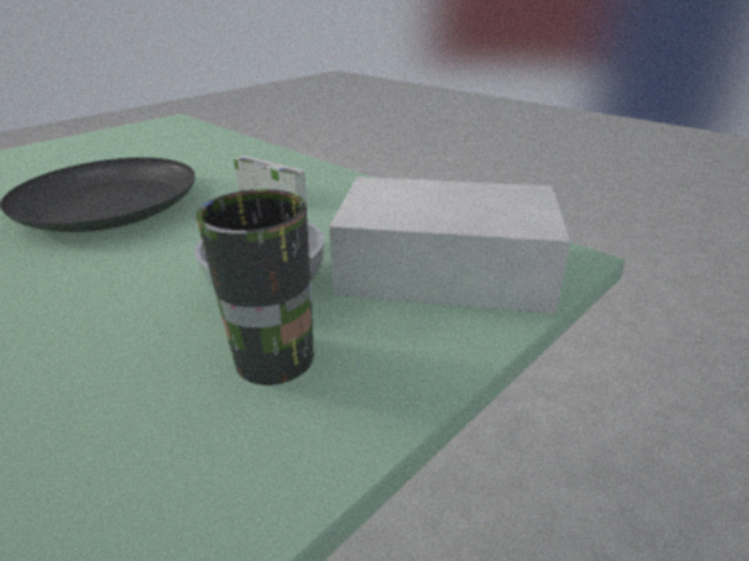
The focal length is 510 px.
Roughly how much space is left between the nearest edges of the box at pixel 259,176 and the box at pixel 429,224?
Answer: 13.8cm
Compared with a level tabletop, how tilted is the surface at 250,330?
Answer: 87 deg
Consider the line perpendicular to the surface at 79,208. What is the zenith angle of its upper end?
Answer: 0 deg
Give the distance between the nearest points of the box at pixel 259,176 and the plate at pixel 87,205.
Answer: 6.2cm
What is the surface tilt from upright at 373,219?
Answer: 90 deg
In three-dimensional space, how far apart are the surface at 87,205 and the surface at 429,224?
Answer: 56.2cm
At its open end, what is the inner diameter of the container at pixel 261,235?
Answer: 7.7cm
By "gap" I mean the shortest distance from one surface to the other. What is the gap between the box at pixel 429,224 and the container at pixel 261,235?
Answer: 7.5cm
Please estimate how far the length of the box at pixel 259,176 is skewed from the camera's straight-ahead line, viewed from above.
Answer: 53 deg
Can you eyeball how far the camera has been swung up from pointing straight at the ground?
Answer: 58 deg
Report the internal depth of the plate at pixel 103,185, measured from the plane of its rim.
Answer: 2.9cm
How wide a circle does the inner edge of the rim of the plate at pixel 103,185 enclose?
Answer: 26.4cm
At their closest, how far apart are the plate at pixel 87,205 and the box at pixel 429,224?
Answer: 27.3cm
